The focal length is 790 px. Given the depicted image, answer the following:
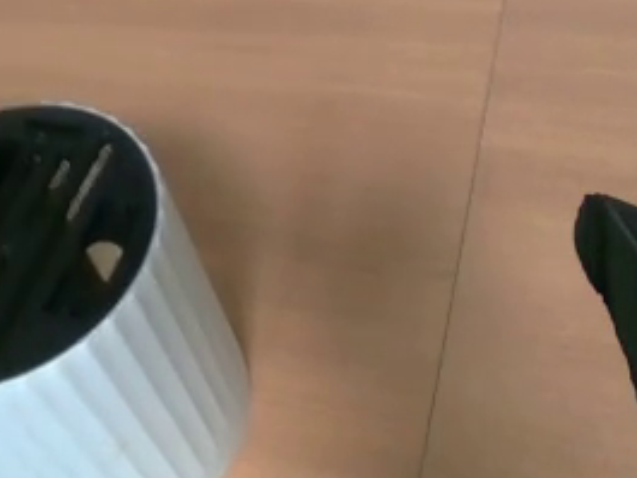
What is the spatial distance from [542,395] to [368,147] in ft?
0.739

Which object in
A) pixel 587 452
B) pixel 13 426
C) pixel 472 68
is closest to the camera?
pixel 13 426

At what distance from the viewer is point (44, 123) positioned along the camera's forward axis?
0.355 m

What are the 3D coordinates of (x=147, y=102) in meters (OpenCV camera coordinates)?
(-0.149, -0.118, 0.655)

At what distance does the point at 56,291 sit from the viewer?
310 mm

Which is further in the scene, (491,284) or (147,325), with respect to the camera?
(491,284)

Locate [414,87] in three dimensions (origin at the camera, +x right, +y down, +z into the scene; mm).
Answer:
(73, -121, 629)

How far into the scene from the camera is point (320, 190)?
57.6cm

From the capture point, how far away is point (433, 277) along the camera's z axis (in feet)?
1.712

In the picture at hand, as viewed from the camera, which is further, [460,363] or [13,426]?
[460,363]

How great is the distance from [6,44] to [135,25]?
0.441ft

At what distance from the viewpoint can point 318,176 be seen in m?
0.584

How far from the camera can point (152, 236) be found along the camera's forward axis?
0.321m

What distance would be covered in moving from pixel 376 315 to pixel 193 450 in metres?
0.157

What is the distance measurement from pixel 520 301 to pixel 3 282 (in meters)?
0.322

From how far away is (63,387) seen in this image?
298 millimetres

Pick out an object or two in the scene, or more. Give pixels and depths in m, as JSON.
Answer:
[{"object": "holder", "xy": [92, 402], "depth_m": 0.314}]

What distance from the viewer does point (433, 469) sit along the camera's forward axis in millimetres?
448
